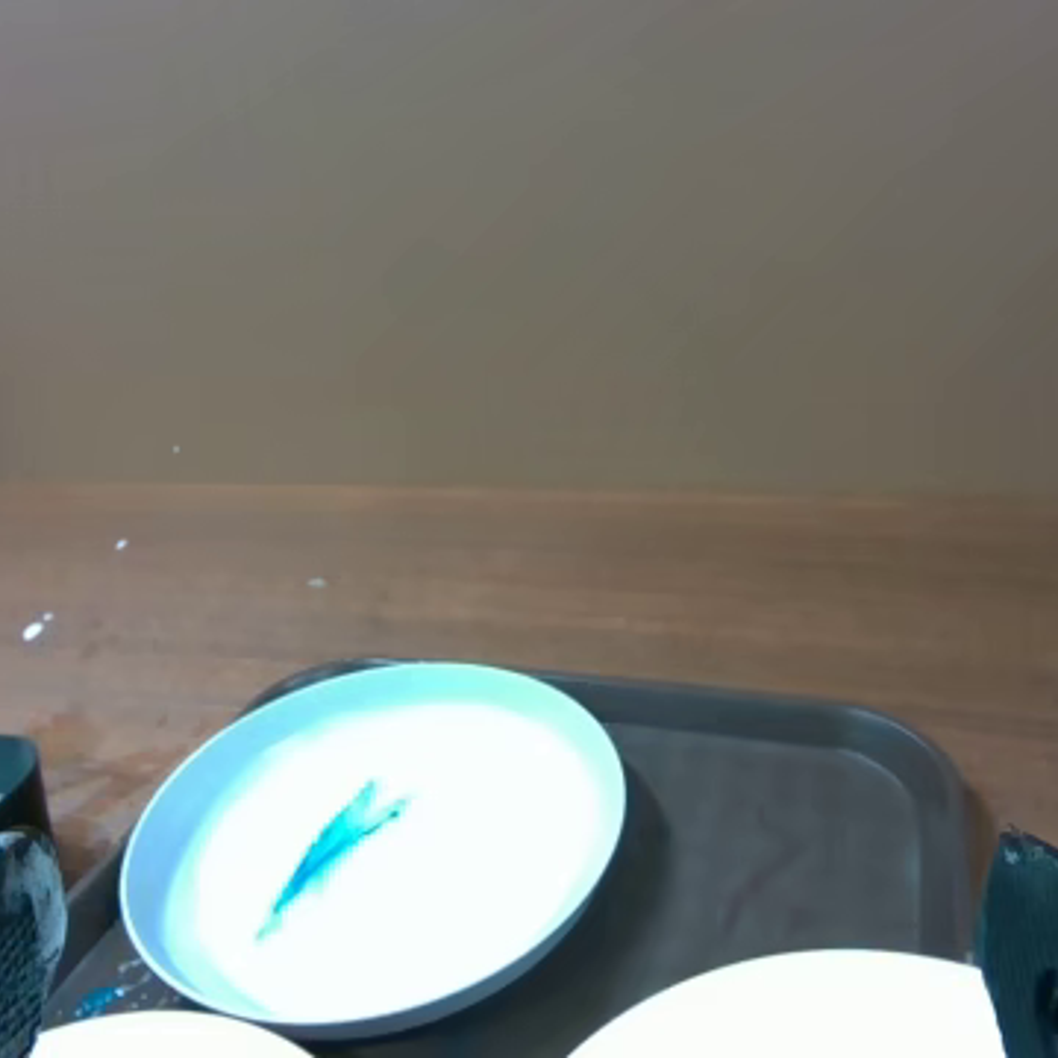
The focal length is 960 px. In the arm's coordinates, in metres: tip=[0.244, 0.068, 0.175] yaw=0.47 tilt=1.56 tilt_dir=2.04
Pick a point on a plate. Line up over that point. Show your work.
Plate: pixel (374, 839)
Spot straight below the gripper: below the image
Offset right in the image ≈ -0.078 m
Offset up in the image ≈ 0.207 m
Image right, in the arm's axes = (cos(yaw), sin(yaw)) = (cos(0.47), sin(0.47)) = (0.892, 0.453)
Image up, in the arm's axes = (-sin(yaw), cos(yaw)) = (-0.453, 0.892)
Move = offset right · image right + offset up · image up = -0.078 · (0.892, 0.453) + 0.207 · (-0.453, 0.892) = (-0.163, 0.149) m
Target = tip + move = (0.244, 0.068) + (-0.163, 0.149) = (0.081, 0.217) m
Distance to move = √((-0.163)² + 0.149²) = 0.221 m
Already lined up (within 0.02 m)? 0.221 ≥ 0.02, so no
